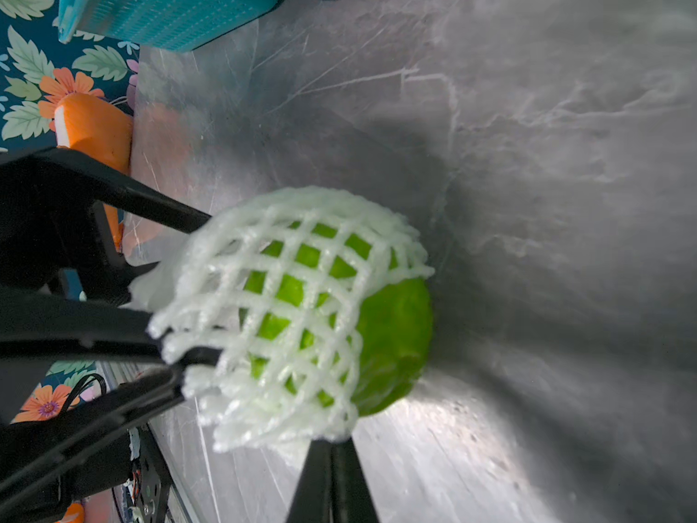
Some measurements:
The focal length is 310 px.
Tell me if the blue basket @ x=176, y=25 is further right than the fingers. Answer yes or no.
No
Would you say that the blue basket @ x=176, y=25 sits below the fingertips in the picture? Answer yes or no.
No.
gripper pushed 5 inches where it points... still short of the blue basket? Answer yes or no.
Yes
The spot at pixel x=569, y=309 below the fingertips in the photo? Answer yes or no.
No.
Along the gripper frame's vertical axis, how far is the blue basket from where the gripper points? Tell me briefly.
Moving 6 inches up aligns it.
